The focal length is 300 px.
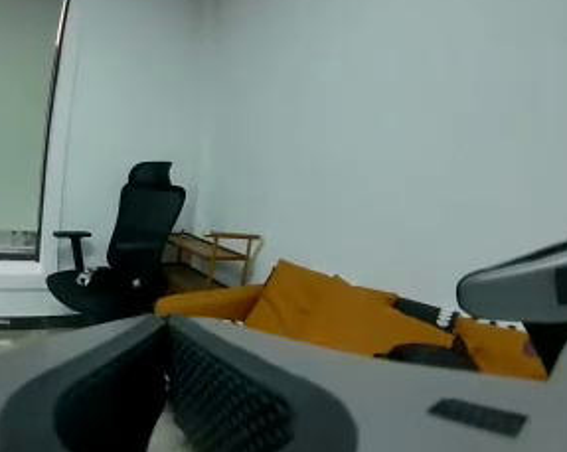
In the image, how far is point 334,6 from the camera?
1326 mm

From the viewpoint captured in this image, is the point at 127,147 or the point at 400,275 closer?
the point at 400,275

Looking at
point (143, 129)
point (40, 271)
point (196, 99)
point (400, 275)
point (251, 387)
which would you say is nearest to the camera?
point (251, 387)

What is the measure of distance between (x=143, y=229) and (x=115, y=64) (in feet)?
3.671

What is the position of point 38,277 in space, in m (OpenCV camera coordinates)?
(-1.419, 0.384, 1.391)

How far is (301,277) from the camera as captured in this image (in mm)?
1340

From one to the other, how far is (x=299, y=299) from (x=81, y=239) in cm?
132.1

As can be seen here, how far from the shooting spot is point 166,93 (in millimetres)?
1818

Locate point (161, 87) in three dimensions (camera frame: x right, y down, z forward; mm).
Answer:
(-790, -957, 1780)

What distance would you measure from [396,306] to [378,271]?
0.161 m

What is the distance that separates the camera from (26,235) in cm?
146.7

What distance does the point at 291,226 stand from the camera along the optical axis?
1.563m

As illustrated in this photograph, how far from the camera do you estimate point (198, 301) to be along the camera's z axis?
4.092 feet

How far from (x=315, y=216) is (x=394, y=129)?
515 mm

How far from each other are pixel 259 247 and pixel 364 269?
23.31 inches

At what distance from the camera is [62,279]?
126.9cm

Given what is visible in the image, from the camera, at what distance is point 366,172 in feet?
4.305

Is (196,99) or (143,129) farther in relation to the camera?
(196,99)

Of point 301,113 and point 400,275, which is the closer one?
point 400,275

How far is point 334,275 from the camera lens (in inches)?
55.19

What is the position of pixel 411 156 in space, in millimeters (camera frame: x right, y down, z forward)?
(505, -248, 1194)

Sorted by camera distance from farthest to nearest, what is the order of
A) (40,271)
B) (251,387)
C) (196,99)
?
(196,99)
(40,271)
(251,387)

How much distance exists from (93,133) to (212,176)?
2.764 ft
